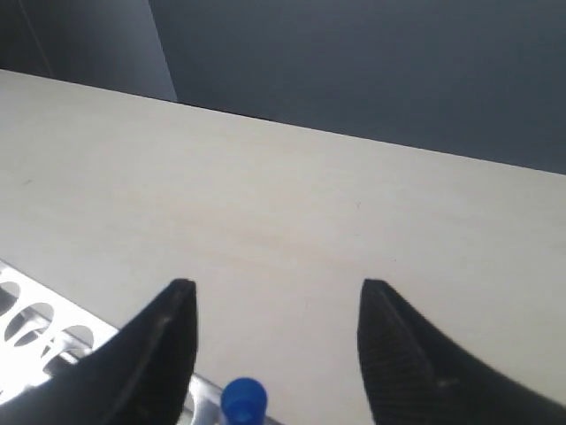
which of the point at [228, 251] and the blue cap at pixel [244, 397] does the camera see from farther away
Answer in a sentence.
Measured from the camera, the farther of the point at [228, 251] and the blue cap at pixel [244, 397] is the point at [228, 251].
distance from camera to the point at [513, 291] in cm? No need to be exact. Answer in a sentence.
The range from the camera to the point at [513, 291] is 27 centimetres.
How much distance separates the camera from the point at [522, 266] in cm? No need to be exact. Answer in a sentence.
The camera sees the point at [522, 266] at a depth of 29 centimetres.
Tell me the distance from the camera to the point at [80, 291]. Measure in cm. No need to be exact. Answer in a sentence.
The camera sees the point at [80, 291] at a depth of 31 centimetres.
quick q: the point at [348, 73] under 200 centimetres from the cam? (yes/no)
yes
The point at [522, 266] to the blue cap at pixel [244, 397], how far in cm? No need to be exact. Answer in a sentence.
The point at [522, 266] and the blue cap at pixel [244, 397] sit about 25 centimetres from each other.
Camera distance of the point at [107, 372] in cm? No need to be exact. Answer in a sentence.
The camera depth at the point at [107, 372] is 7 centimetres.
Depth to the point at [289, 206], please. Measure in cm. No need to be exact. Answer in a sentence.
The point at [289, 206] sits 36 centimetres from the camera.
